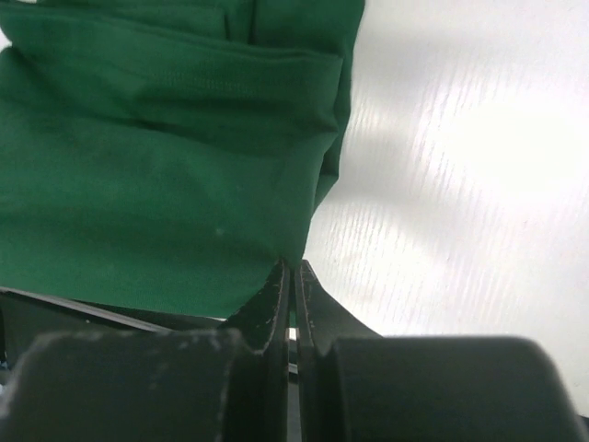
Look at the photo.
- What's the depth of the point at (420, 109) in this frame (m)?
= 0.208
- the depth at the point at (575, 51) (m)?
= 0.186
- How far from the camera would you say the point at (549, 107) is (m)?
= 0.196
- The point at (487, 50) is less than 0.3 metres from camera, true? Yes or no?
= yes
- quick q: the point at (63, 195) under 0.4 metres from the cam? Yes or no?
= yes
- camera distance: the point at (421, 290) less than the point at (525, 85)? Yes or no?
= no
